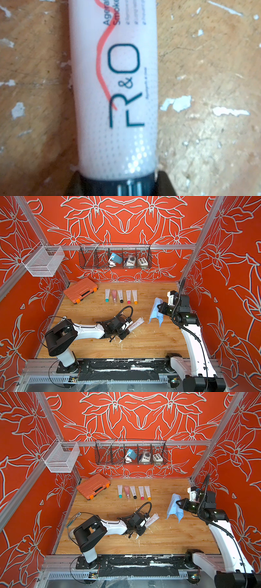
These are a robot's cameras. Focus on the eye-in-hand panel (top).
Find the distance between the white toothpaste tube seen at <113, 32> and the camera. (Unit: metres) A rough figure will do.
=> Estimated at 0.09 metres.
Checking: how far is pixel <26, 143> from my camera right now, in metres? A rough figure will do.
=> Depth: 0.10 metres.
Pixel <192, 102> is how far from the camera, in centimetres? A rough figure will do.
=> Roughly 12 centimetres from the viewpoint.
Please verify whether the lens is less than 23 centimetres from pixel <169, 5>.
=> yes
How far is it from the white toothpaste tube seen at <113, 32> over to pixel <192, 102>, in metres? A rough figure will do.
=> Approximately 0.05 metres.
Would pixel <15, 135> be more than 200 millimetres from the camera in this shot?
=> no
